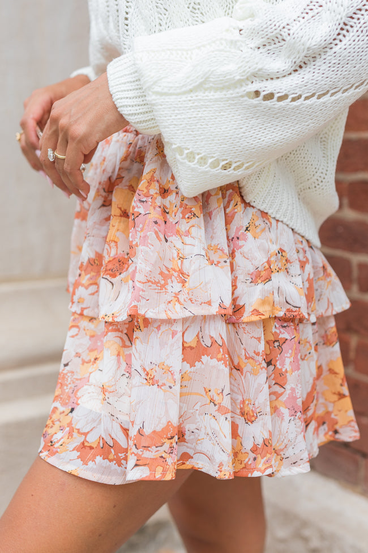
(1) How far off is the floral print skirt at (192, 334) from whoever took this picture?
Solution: 84.8 cm, roughly.
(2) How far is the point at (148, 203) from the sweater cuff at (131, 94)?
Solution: About 12.2 cm.
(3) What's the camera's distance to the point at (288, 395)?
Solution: 90.0 cm or so.
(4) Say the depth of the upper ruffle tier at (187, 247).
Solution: 84.8 cm from the camera.
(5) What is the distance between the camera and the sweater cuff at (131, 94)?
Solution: The depth is 80.3 cm.
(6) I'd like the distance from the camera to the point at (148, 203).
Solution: 84.8 cm or so.
